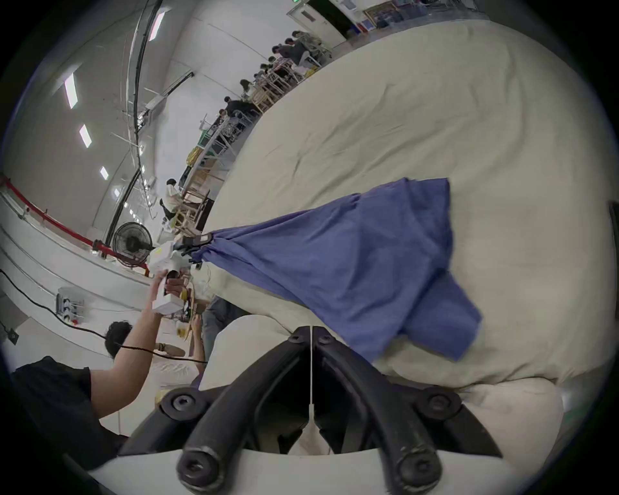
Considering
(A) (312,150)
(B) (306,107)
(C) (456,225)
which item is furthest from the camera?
(B) (306,107)

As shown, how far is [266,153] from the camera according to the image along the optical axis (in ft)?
2.302

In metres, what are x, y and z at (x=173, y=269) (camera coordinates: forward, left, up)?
(0.393, 0.356, -0.058)

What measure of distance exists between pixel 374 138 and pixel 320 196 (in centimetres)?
16.0

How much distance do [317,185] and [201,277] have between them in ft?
2.176

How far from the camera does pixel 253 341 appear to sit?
23.5cm

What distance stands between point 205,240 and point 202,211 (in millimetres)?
1712

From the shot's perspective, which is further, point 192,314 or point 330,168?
point 192,314

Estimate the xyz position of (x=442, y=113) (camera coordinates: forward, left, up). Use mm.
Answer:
(202, -231, 232)

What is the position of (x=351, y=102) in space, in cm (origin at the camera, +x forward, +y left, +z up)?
(40.2, -11.8, 41.1)

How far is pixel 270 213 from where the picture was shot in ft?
1.507

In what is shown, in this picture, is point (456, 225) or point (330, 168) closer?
point (456, 225)

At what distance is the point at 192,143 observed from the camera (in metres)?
7.887

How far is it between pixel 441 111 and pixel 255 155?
82.3cm

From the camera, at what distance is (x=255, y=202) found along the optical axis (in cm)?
56.5

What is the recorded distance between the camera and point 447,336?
13.2 cm

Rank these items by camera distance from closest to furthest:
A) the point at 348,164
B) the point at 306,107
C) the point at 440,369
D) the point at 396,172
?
the point at 440,369 → the point at 396,172 → the point at 348,164 → the point at 306,107

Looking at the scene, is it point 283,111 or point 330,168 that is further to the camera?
point 283,111

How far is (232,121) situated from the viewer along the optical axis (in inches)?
192.79

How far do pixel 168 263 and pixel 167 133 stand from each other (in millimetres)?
11628

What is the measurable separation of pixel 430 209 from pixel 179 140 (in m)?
11.978

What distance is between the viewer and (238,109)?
4.258m

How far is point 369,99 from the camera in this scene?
0.352 m
